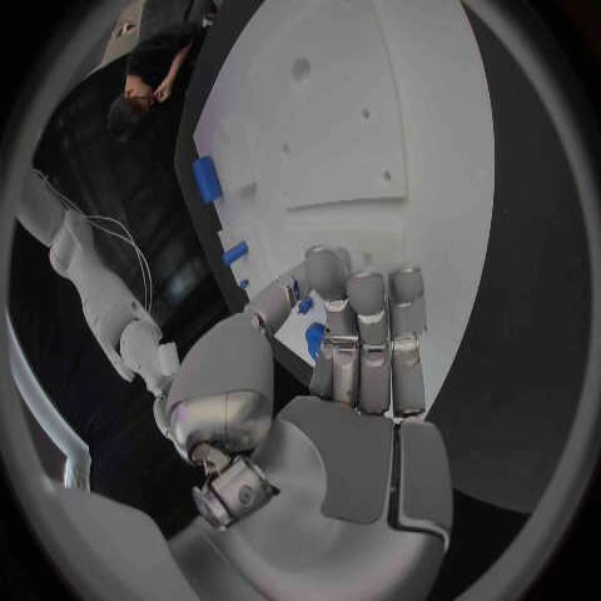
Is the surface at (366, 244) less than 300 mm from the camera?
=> yes
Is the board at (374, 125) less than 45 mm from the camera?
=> no
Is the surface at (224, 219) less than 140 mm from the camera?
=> no
